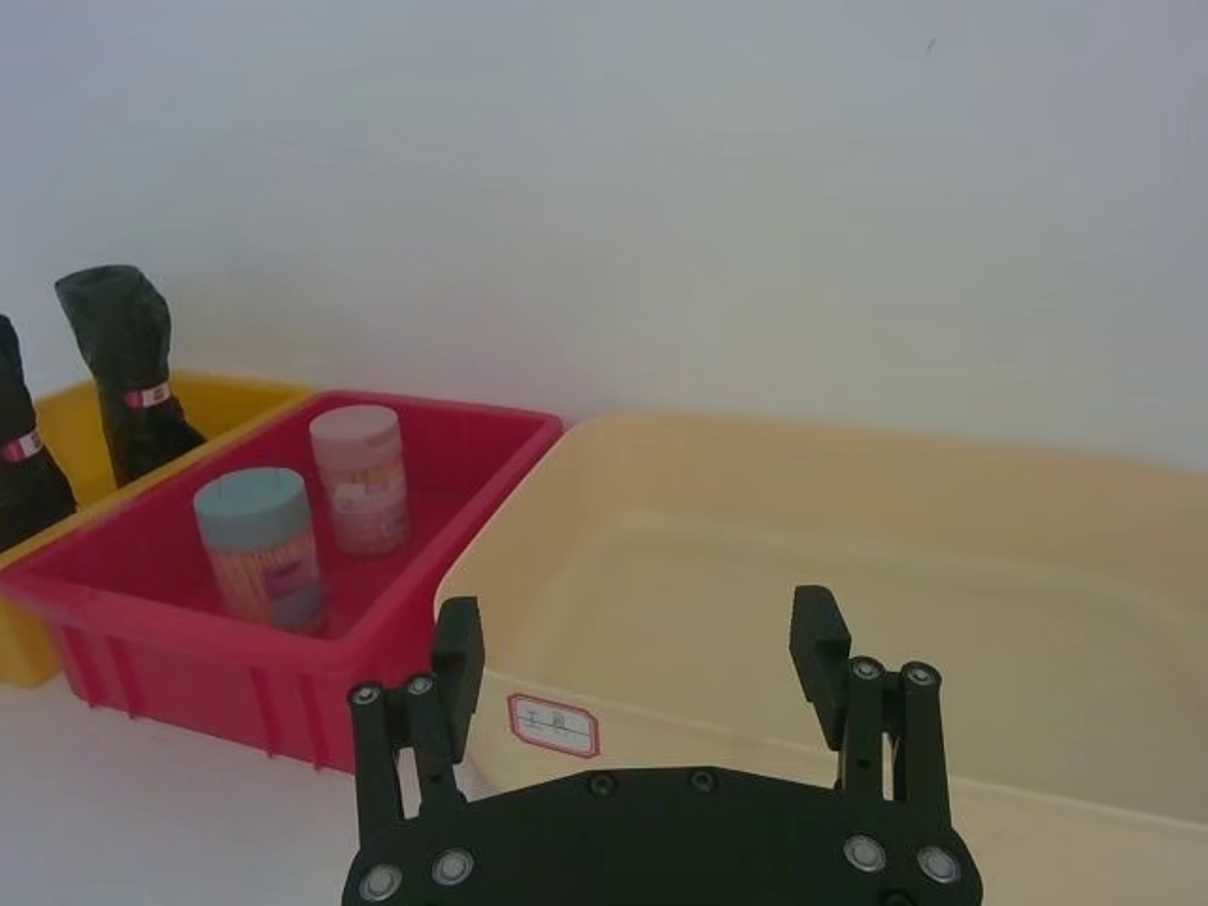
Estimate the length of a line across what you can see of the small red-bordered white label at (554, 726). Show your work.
True size ≈ 3.0 cm
Endpoints: (510, 715), (598, 737)
Size in the image = √((598 - 510)² + (737 - 715)²) = 91 px
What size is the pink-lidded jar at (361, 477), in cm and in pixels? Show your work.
True size ≈ 8.8 cm
Endpoints: (351, 406), (372, 553)
Size in the image = √((372 - 351)² + (553 - 406)²) = 148 px
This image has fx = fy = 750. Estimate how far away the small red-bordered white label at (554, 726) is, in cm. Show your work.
Depth = focal length × true size / size in the image = 750 × 3.0 / 91 = 24.7 cm
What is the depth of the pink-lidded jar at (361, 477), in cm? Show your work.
Depth = focal length × true size / size in the image = 750 × 8.8 / 148 = 44.6 cm
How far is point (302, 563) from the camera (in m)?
0.36
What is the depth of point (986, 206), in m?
0.37
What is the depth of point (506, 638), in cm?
35.8
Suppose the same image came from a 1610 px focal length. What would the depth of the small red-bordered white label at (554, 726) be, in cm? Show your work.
Depth = focal length × true size / size in the image = 1610 × 3.0 / 91 = 53.1 cm
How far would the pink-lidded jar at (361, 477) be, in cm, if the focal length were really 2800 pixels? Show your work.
Depth = focal length × true size / size in the image = 2800 × 8.8 / 148 = 166.5 cm
